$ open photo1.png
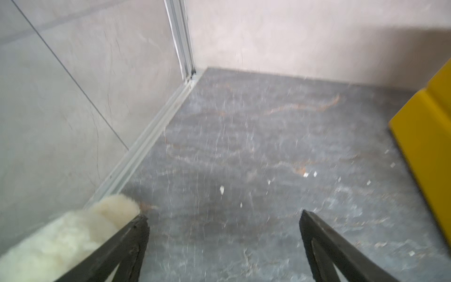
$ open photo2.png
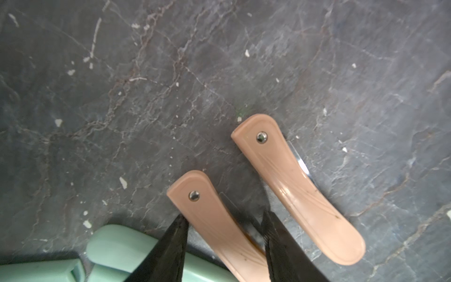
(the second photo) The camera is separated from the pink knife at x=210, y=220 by 3.2 inches.
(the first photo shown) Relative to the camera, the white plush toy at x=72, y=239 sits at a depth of 4.7 inches.
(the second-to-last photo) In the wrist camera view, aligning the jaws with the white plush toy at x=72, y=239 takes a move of 4.6 inches to the left and 1.3 inches down.
